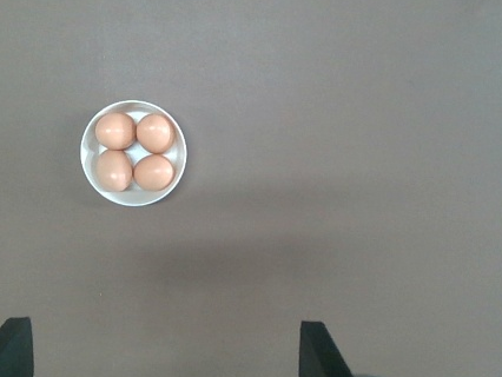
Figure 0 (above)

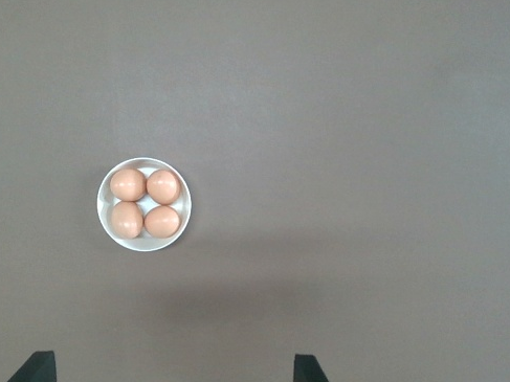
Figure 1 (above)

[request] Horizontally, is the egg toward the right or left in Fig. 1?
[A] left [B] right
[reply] A
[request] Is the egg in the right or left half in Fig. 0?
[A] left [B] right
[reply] A
